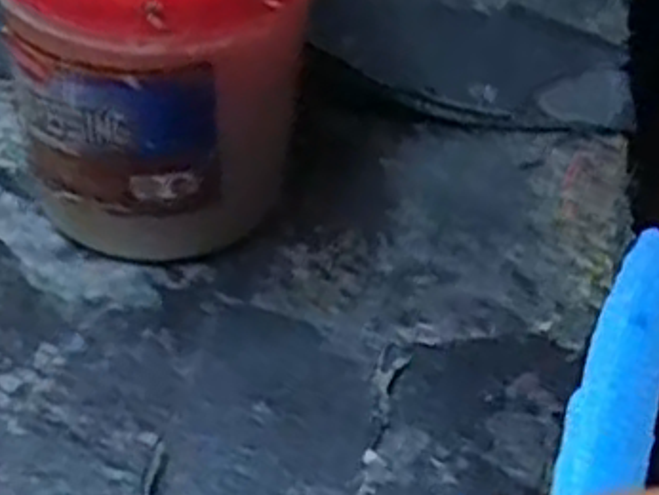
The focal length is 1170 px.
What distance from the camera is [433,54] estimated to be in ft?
1.832

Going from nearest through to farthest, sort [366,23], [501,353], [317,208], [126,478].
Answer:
[126,478] < [501,353] < [317,208] < [366,23]

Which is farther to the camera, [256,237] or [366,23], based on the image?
[366,23]

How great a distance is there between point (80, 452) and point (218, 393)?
0.052 m

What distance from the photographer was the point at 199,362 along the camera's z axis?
1.418 ft

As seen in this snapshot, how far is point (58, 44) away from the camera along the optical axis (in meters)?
0.393

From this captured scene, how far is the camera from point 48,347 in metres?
0.435

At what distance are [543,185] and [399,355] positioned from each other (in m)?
0.126

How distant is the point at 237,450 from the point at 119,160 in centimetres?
11.2

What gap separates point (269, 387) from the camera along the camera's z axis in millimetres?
425

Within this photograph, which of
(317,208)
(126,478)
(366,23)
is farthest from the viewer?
(366,23)

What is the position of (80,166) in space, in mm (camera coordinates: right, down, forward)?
(-93, -30, 434)

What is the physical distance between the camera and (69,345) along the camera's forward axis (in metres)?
0.436

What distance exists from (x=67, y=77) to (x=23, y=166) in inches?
4.37

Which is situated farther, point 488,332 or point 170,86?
point 488,332

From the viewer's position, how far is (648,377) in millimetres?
398

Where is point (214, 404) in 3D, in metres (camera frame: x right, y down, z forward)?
(-0.041, 0.056, 0.418)

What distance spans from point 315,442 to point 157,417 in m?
0.056

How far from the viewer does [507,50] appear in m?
0.573

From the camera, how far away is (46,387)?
422 mm

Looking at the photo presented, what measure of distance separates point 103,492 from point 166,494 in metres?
0.021

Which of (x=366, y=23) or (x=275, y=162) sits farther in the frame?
(x=366, y=23)

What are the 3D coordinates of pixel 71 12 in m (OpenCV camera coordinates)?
(-0.083, -0.076, 0.374)
